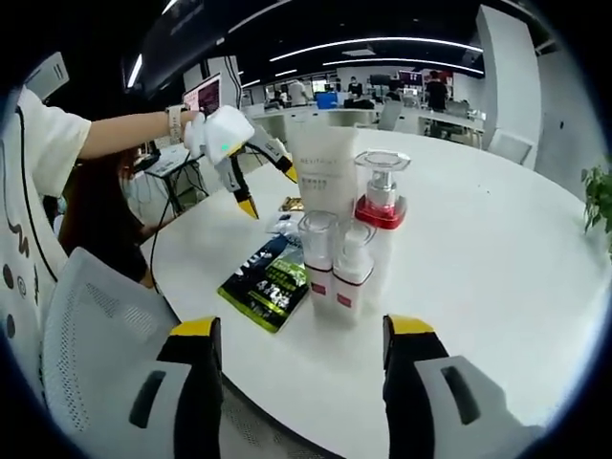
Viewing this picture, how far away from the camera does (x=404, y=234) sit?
299mm

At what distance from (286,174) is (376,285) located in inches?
8.83

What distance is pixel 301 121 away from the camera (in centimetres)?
258.7

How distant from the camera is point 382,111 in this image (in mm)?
1913

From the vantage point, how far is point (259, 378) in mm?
163

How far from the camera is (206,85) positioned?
1.708ft

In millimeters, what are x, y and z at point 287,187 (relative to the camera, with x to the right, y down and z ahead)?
(-39, -107, 499)

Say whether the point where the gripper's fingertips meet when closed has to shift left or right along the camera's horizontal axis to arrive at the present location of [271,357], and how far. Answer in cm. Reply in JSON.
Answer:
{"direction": "left", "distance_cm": 4.5}

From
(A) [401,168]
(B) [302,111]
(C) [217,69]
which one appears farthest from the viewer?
(C) [217,69]

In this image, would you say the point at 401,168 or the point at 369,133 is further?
the point at 369,133

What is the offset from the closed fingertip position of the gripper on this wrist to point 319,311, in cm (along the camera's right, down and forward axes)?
(0.8, 3.8, 9.1)

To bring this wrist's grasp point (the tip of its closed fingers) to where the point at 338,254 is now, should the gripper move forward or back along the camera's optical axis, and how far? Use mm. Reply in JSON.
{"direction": "forward", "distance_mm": 25}

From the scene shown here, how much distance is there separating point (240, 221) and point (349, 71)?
547.9 cm

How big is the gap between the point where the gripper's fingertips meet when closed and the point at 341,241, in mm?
54

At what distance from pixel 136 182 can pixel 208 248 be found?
1387 millimetres

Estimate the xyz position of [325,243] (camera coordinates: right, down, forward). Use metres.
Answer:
(0.017, 0.010, 0.154)

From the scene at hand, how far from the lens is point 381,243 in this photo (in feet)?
0.486

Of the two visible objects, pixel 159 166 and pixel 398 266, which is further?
pixel 159 166

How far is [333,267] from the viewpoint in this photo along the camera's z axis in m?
0.163

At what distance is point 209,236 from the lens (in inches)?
14.94

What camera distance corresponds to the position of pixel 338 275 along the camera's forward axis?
161mm

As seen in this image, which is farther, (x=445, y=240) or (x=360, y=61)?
(x=360, y=61)

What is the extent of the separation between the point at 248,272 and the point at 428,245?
0.278 metres

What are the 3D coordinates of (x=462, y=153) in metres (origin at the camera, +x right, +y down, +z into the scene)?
(0.677, -0.327, 0.615)

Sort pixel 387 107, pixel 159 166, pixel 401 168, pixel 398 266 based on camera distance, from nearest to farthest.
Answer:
pixel 401 168
pixel 398 266
pixel 159 166
pixel 387 107

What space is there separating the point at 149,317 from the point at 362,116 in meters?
2.900

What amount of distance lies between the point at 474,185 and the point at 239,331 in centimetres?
62.1
